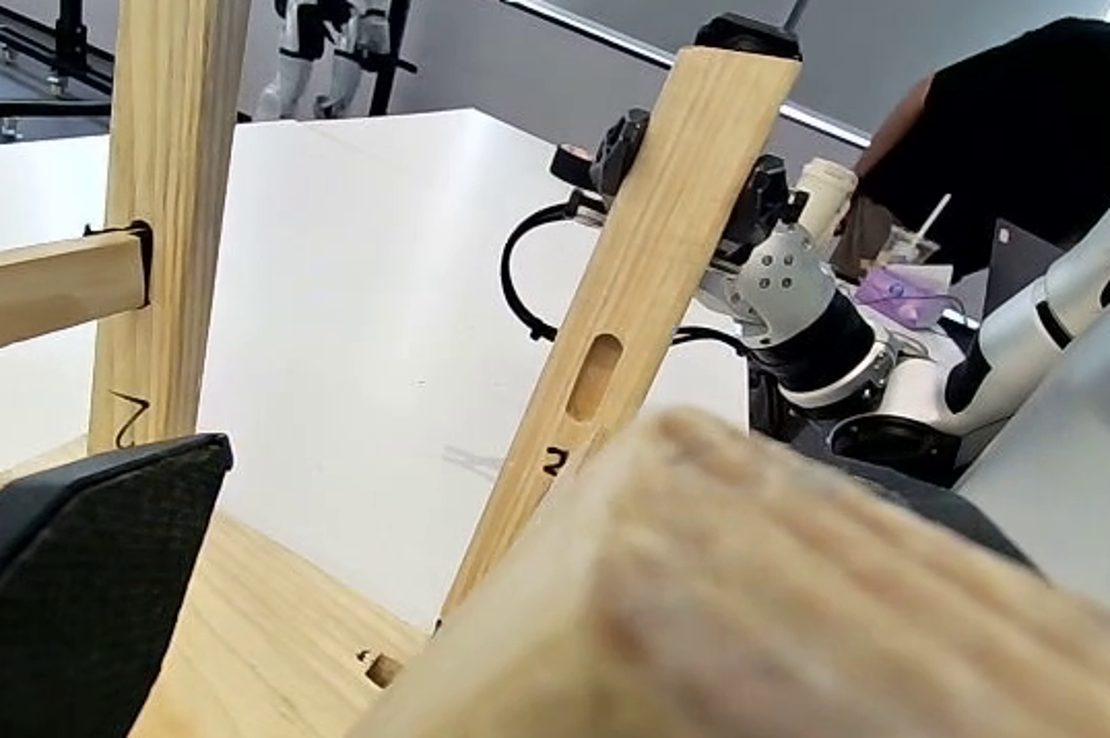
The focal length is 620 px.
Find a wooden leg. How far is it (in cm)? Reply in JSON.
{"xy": [646, 250], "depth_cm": 20.1}
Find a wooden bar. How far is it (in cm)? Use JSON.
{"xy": [725, 652], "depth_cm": 5.6}
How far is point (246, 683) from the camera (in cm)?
22.6
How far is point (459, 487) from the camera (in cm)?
38.1
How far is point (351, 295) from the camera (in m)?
0.525
